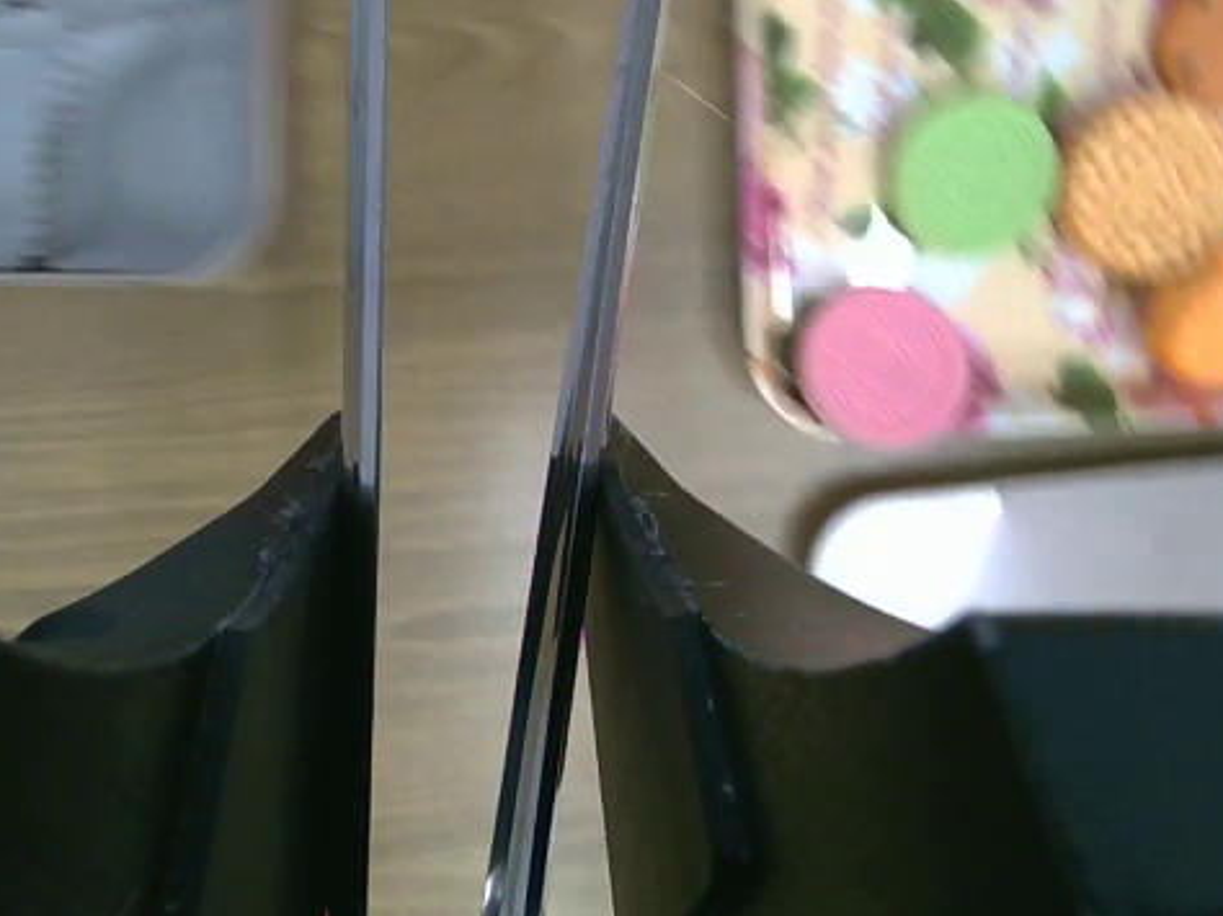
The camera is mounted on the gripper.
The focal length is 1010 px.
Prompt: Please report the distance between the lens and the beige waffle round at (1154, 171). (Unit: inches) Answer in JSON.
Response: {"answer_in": 10.4}

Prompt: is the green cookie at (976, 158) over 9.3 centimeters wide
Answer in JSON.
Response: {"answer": false}

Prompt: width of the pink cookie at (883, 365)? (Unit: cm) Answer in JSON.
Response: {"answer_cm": 4.6}

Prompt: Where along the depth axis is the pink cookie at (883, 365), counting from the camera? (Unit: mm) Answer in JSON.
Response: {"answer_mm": 268}

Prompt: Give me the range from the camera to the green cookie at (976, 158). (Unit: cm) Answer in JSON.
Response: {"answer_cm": 26.6}

